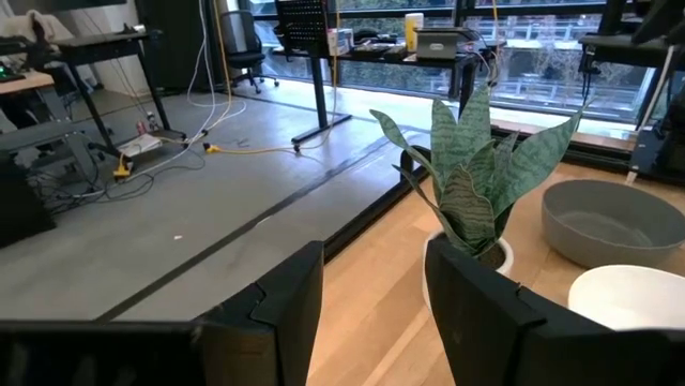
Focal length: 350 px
Operator: how far the spot at pixel (228, 184) from the spot at pixel (6, 233)
1. 2.7 ft
2. 4.7 ft
Robot: 2.
Operator: Straight-line distance, the spot at pixel (163, 271) to the spot at pixel (347, 279)?
1. 20.0 ft
2. 10.7 ft
3. 5.8 ft
4. 3.1 ft
Robot: 3.
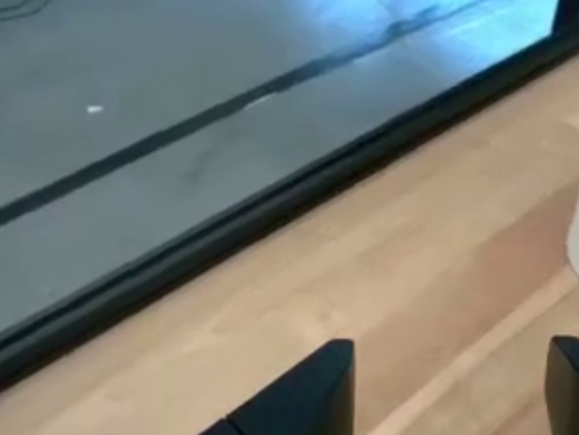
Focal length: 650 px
Operator: how far the spot at pixel (461, 147) from the spot at pixel (367, 99)
1. 5.7 ft
2. 9.9 ft
3. 1.9 ft
4. 3.3 ft
Robot: 1.
Operator: Straight-line distance, the spot at pixel (539, 303) to the spot at pixel (245, 255)?
1. 1.0 ft
2. 0.6 ft
3. 1.9 ft
Robot: 2.
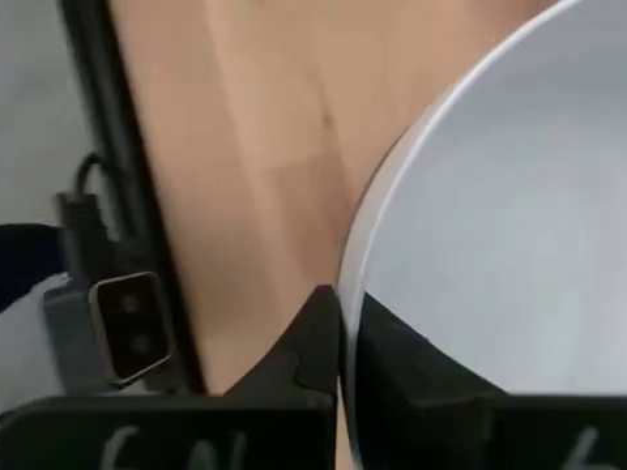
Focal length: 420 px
Operator: how far the spot at pixel (493, 372) from the spot at pixel (158, 297)
1. 0.5 ft
2. 0.4 ft
Robot: 1.
Operator: Straight-line distance, the spot at pixel (439, 364) to the spot at pixel (485, 153)?
1. 0.4 ft
2. 0.2 ft
3. 0.6 ft
Robot: 2.
